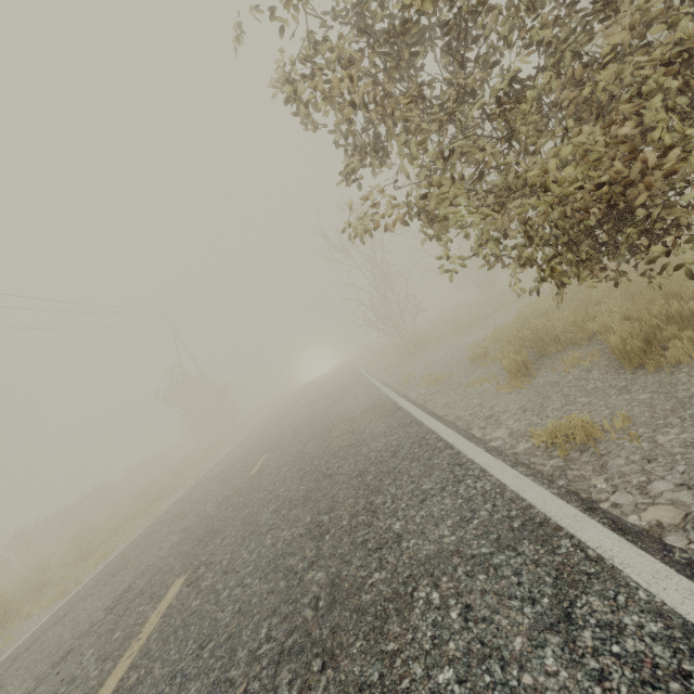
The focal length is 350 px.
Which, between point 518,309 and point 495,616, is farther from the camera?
point 518,309

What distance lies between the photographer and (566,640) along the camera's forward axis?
1.49 meters

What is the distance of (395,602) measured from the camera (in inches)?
84.1

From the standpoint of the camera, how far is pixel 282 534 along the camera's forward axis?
151 inches

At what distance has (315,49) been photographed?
10.6 feet

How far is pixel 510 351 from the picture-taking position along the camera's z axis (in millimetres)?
5930

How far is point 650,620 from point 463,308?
69.0ft

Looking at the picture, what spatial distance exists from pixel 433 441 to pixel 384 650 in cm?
270

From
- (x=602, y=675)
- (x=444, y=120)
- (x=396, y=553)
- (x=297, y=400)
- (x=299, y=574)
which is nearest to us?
(x=602, y=675)

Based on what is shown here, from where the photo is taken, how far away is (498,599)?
1830 millimetres

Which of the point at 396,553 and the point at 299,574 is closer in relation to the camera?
the point at 396,553

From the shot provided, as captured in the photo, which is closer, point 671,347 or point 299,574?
point 299,574

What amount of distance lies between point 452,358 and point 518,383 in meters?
4.77

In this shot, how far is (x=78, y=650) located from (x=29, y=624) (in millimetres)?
4900

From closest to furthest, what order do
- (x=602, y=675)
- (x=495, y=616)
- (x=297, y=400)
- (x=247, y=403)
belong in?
(x=602, y=675) → (x=495, y=616) → (x=297, y=400) → (x=247, y=403)

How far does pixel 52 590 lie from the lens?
8.46 m

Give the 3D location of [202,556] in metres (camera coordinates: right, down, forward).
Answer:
(-1.84, 2.67, 4.42)

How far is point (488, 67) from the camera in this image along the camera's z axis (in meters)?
3.21

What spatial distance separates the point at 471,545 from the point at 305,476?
141 inches

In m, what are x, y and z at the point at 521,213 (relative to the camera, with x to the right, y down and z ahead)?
(1.29, -1.00, 2.58)
